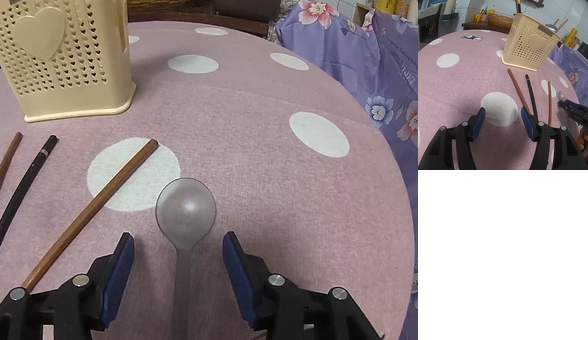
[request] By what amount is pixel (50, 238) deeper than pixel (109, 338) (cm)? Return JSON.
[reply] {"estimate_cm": 3.1}
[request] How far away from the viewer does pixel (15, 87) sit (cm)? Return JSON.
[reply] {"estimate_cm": 15.6}
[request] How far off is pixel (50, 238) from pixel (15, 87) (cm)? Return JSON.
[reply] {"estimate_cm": 16.9}
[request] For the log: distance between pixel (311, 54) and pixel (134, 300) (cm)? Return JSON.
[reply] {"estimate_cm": 69.2}
